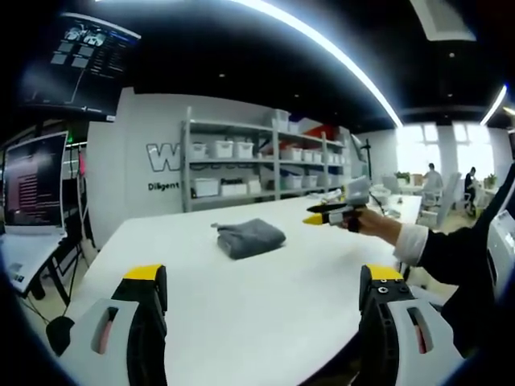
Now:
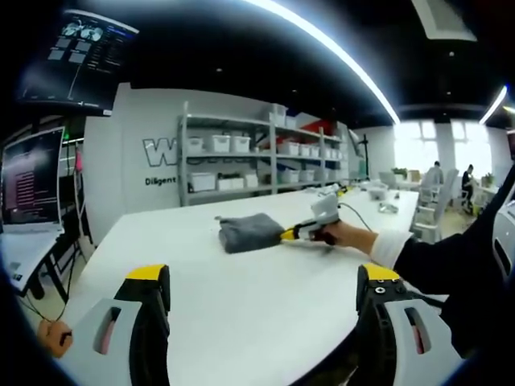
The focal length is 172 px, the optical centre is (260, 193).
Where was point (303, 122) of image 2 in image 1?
[306, 127]
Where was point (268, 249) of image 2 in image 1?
[269, 254]
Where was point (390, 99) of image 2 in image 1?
[392, 102]
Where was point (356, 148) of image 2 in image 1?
[358, 153]
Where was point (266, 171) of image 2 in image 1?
[269, 177]
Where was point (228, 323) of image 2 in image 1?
[230, 329]
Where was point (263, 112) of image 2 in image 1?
[266, 117]
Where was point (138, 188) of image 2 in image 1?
[141, 193]
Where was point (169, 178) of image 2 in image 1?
[172, 184]
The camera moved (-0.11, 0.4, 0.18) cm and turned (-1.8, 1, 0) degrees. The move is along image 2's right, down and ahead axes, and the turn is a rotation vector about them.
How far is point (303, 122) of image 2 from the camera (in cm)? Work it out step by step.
Same point in image 1: (306, 127)
Lens distortion: too large to triangulate
Estimated depth ≈ 447.5 cm
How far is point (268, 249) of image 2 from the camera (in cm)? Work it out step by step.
Same point in image 1: (269, 254)
Lens distortion: small
With the camera's turn undone = (269, 254) rotated by (1.8, -1, 0) degrees = (266, 248)
Shift in x = 266 − 268 = -2 px, too small to triangulate
Estimated depth ≈ 48.5 cm
